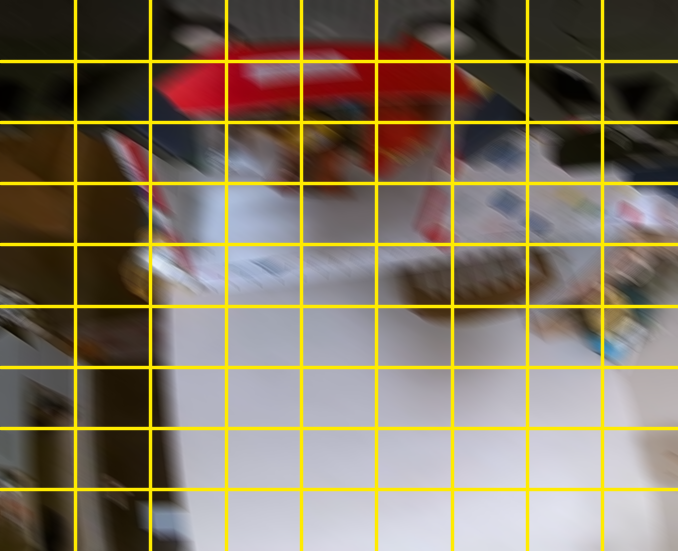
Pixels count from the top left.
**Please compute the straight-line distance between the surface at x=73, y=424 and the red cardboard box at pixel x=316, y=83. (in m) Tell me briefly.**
Estimated: 2.95 m.

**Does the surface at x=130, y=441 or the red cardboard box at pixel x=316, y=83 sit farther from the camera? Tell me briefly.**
My answer is the surface at x=130, y=441.

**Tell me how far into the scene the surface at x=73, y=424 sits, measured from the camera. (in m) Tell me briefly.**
Close to 2.29 m.

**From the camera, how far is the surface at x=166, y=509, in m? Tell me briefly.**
The surface at x=166, y=509 sits about 2.26 m away.

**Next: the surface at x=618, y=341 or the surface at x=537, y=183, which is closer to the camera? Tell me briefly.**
The nearer one is the surface at x=537, y=183.

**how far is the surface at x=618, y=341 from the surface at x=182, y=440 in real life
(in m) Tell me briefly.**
I'd say 1.46 m.

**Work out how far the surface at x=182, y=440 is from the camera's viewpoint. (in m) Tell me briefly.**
I'd estimate 1.14 m.

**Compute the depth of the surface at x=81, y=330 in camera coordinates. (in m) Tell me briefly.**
2.29 m, roughly.

